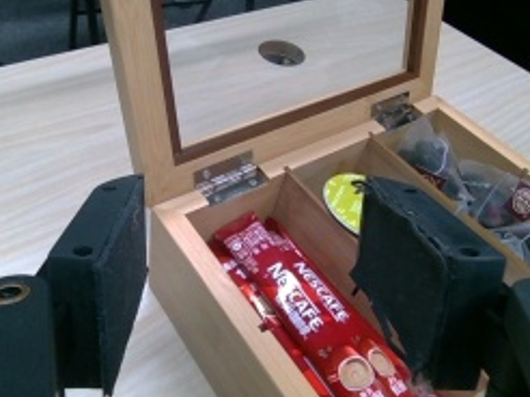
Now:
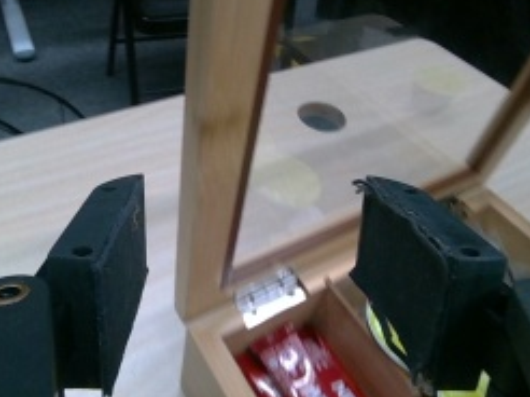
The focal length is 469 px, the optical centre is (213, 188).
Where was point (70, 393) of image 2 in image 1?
hidden
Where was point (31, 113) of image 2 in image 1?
out of view
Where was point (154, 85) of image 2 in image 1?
hidden
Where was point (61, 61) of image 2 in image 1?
[21, 36]
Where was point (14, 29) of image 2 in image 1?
out of view
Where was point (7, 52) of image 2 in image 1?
out of view
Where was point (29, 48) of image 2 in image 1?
out of view
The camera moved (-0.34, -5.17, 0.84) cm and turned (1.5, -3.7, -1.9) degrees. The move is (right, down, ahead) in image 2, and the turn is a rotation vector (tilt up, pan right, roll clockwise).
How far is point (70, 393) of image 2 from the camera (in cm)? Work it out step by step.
Match in image 1: hidden, so can't triangulate
Estimated depth ≈ 26.9 cm
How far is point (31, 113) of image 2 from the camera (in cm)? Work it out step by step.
Match in image 1: out of view, so can't triangulate
Estimated depth ≈ 141.7 cm
